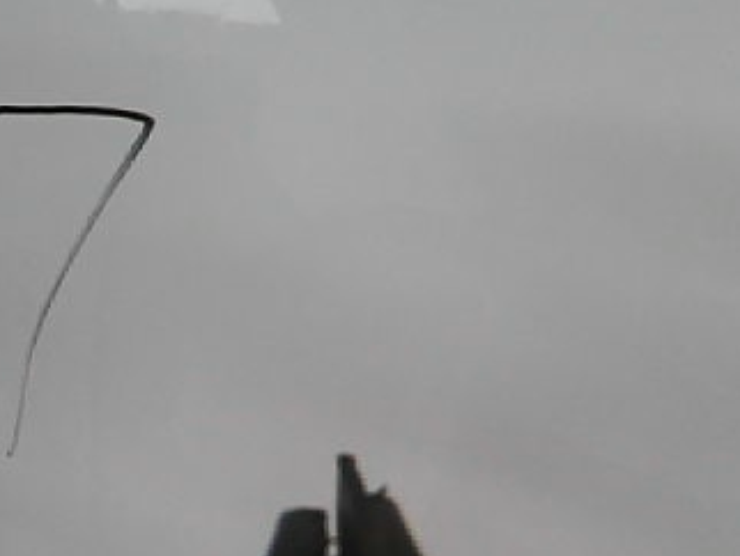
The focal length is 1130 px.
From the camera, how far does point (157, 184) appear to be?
1.353 feet

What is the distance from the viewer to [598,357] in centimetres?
35.0

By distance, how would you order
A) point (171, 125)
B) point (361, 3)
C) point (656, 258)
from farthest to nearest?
1. point (171, 125)
2. point (361, 3)
3. point (656, 258)

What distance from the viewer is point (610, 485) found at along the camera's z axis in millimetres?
354

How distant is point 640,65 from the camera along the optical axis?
13.23 inches

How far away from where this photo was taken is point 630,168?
34.0 cm

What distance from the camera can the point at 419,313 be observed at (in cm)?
37.3

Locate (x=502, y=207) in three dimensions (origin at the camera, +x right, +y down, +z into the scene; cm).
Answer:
(4.1, -2.2, 35.8)

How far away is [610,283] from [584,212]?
0.023 m

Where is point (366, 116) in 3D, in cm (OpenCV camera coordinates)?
(-0.1, -5.3, 37.4)

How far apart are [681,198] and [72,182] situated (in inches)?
8.84

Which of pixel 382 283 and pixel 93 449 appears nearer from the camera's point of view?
pixel 382 283

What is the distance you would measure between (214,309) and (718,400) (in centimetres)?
17.4

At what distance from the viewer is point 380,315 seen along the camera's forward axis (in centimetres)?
37.9

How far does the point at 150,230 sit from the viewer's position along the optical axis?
416 millimetres

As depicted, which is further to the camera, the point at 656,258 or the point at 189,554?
the point at 189,554

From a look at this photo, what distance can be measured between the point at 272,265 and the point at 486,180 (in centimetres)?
8.4

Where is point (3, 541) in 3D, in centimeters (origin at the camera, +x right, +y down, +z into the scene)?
(-14.9, 10.7, 45.7)

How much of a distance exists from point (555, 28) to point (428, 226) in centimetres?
7.3

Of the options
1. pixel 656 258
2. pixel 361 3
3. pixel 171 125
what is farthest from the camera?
pixel 171 125

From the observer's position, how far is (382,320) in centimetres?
37.9

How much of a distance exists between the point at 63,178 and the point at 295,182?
101 mm
